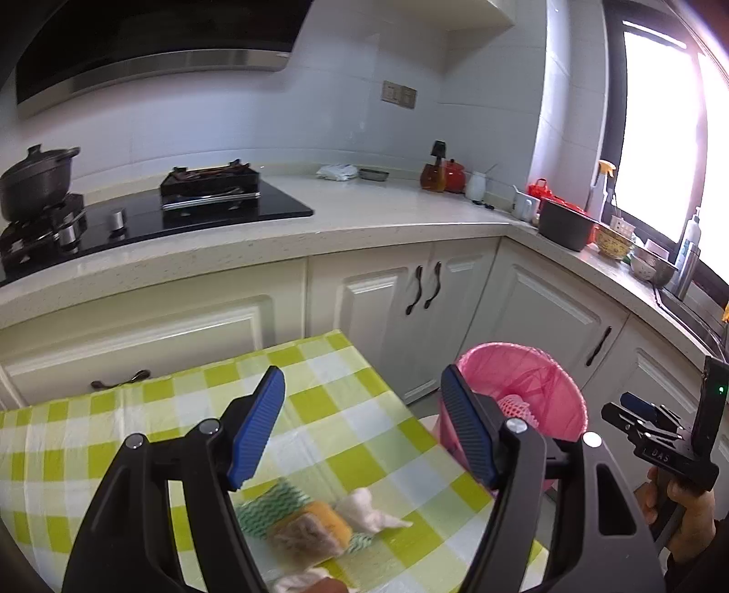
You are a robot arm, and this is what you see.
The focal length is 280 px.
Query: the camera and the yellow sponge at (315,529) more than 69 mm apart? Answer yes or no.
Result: Yes.
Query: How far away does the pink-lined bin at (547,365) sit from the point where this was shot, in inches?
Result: Close to 16.1 in.
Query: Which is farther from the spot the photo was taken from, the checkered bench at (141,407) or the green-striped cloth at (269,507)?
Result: Probably the checkered bench.
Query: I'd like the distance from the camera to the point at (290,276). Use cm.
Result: It's about 44.4 cm away.
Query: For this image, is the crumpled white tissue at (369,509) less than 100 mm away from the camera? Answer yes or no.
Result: No.
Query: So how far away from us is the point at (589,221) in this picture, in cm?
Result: Maybe 54.7 cm.
